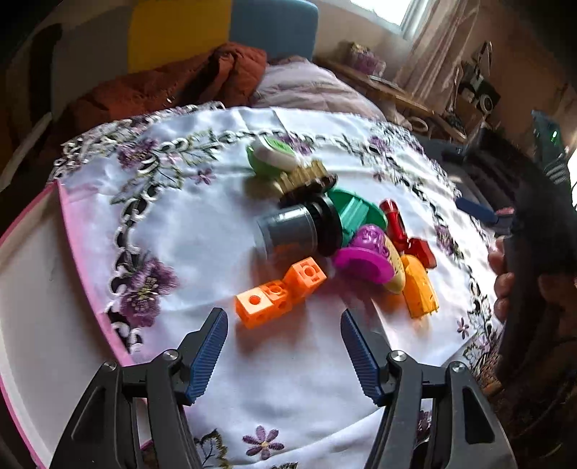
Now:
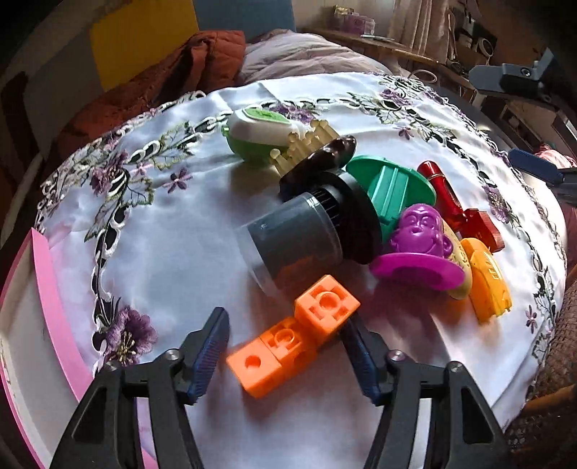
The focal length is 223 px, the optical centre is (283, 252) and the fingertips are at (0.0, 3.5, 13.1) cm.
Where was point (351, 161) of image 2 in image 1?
[332, 191]
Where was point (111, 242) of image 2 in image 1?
[141, 210]
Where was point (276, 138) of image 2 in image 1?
[285, 165]
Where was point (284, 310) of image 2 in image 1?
[273, 276]
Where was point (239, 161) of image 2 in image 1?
[251, 173]
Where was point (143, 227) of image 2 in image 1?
[172, 205]
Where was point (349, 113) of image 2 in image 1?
[338, 152]
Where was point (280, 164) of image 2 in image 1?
[285, 184]
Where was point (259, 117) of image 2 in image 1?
[276, 147]
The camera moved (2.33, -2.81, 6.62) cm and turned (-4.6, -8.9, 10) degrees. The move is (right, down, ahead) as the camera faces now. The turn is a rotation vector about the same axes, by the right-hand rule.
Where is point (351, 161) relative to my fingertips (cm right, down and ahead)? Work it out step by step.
Same point in image 1: (332, 191)
Lens distortion: small
Without the rotation = (332, 191) rotated by (4.6, 8.9, -10) degrees = (358, 157)
Disparity in x = 358 - 351 = 7 px, too small to triangulate
Estimated depth ≈ 15.7 cm
Right of the camera ≈ 5.3 cm
Down from the camera ≈ -7.0 cm
From the fingertips = (right, down, depth) - fingertips = (5.3, -7.0, 15.7) - (0.0, 3.5, 13.1) = (5.3, -10.5, 2.6) cm
Between the fingers? no
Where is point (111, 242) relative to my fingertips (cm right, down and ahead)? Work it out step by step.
Same point in image 1: (141, 210)
Lens distortion: too large to triangulate
Estimated depth ≈ 14.7 cm
Right of the camera ≈ -14.7 cm
Down from the camera ≈ -0.8 cm
From the fingertips = (right, down, depth) - fingertips = (-14.7, -0.8, 14.7) - (0.0, 3.5, 13.1) = (-14.7, -4.3, 1.6) cm
Between the fingers? no
